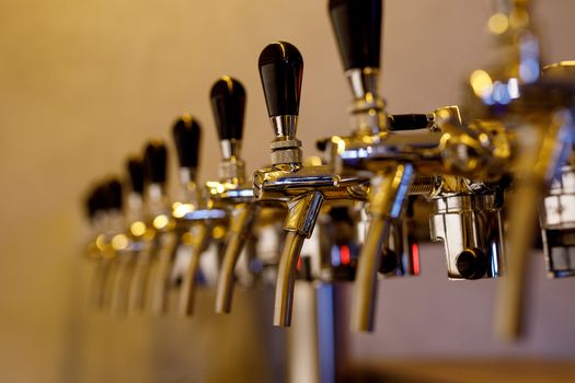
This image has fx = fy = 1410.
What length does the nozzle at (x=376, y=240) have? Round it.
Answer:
12 centimetres
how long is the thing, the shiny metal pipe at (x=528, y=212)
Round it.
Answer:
15 centimetres
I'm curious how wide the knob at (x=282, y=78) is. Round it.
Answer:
3 centimetres
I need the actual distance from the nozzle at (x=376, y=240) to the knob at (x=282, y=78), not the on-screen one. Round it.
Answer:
22 centimetres
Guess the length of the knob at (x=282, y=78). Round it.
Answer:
6 centimetres
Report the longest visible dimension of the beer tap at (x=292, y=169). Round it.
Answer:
23 centimetres
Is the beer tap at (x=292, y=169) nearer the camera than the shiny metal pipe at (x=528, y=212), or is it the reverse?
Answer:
the shiny metal pipe
